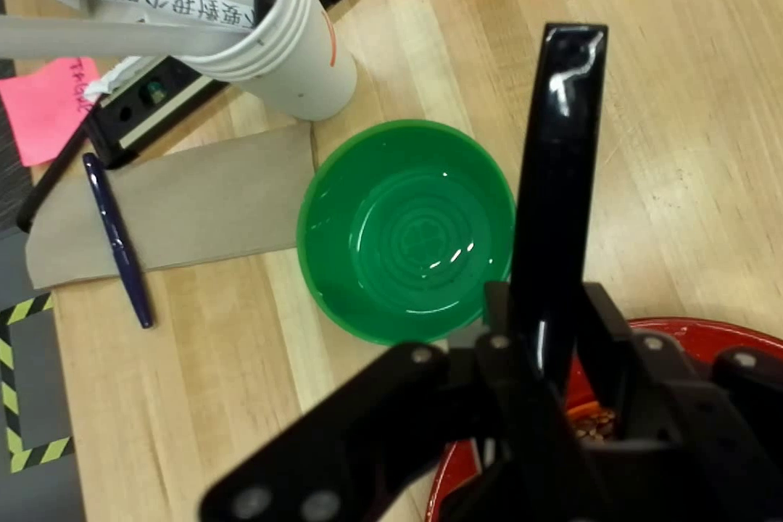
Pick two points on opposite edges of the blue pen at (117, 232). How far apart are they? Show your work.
Real size ≈ 13.6 cm
Opposite edges: (91, 153), (149, 327)
Size in pixels = √((149 - 91)² + (327 - 153)²) = 183 px
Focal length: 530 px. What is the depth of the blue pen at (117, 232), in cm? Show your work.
Depth = focal length × real size / size in pixels = 530 × 13.6 / 183 = 39.4 cm
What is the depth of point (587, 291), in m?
0.16
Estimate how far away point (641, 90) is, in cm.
31.2
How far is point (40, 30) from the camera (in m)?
0.17
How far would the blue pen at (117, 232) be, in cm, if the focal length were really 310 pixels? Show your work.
Depth = focal length × real size / size in pixels = 310 × 13.6 / 183 = 23.0 cm
